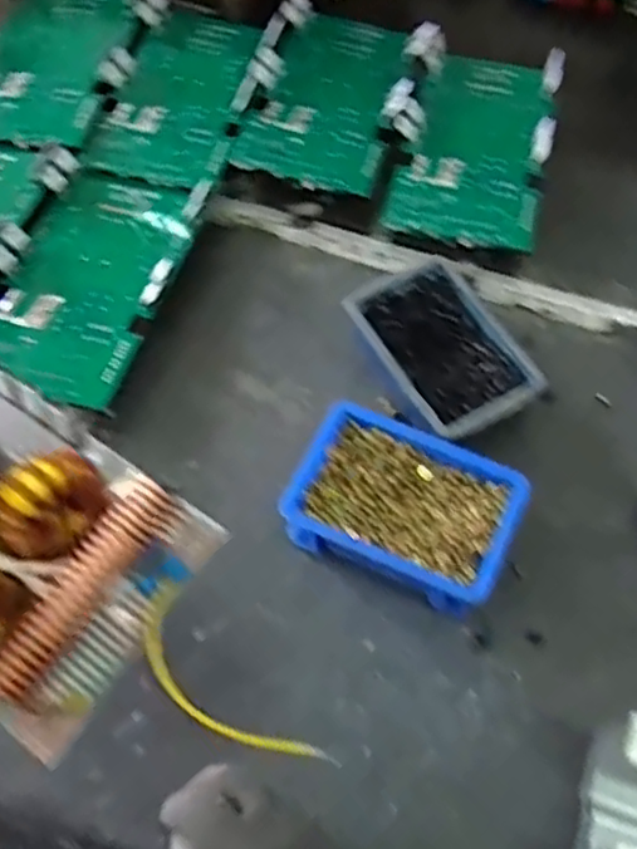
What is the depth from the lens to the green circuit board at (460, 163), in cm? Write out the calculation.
Edge pixels: (489, 61), (452, 245)
Real span across the view ≈ 17.3 cm
Span in pixels = √((489 − 452)² + (245 − 61)²) = 188 px
Focal length ≈ 810 px
Depth = focal length × real span ÷ span in pixels = 810 × 17.3 ÷ 188 = 74.5 cm
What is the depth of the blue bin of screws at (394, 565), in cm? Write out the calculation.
Edge pixels: (299, 460), (509, 552)
Real span across the view ≈ 16.1 cm
Span in pixels = √((509 − 299)² + (552 − 460)²) = 229 px
Depth = focal length × real span ÷ span in pixels = 810 × 16.1 ÷ 229 = 56.9 cm
